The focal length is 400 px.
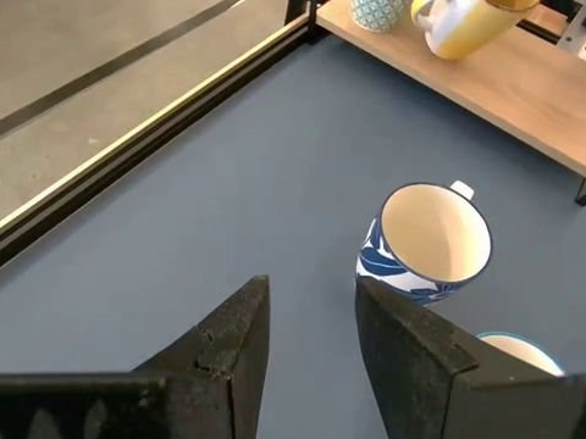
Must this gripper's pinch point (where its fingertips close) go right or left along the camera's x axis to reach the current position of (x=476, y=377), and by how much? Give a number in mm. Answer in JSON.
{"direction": "right", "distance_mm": 21}

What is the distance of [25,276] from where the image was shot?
0.332m

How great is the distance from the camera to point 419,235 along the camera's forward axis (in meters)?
0.320

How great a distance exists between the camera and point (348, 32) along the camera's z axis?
50.1 centimetres

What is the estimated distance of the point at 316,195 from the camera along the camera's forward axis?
41.7 cm

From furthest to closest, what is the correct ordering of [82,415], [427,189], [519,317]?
[519,317] → [427,189] → [82,415]

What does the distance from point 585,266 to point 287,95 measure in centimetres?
37.4

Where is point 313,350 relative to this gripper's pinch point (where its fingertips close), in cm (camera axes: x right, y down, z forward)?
(1.1, 9.1, 22.6)

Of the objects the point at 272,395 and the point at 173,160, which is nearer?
the point at 272,395

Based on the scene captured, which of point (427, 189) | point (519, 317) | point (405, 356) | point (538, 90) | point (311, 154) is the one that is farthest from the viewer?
point (538, 90)

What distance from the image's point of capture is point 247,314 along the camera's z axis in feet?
0.262

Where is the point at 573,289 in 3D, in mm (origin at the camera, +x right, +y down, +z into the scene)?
(278, 70, 399)

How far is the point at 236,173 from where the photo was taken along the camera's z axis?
417 mm

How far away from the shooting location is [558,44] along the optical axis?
1.892 feet

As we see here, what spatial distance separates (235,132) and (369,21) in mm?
227

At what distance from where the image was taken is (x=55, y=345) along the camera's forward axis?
308mm

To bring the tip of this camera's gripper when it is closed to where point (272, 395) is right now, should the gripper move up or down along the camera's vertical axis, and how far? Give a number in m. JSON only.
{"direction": "down", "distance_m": 0.121}

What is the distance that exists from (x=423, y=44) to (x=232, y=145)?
0.279 meters

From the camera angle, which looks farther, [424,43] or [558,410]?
[424,43]

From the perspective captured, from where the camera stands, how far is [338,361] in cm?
33.4

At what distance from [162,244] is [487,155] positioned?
0.383m

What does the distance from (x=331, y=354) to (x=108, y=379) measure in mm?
321

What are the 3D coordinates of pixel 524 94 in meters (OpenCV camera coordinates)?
(0.274, -0.149, 0.479)

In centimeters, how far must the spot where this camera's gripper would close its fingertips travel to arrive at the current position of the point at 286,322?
24.5

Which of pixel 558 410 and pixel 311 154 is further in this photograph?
pixel 311 154

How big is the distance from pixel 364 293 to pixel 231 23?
2.118 metres

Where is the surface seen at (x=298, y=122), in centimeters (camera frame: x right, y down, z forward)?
(0.6, -11.4, 46.5)
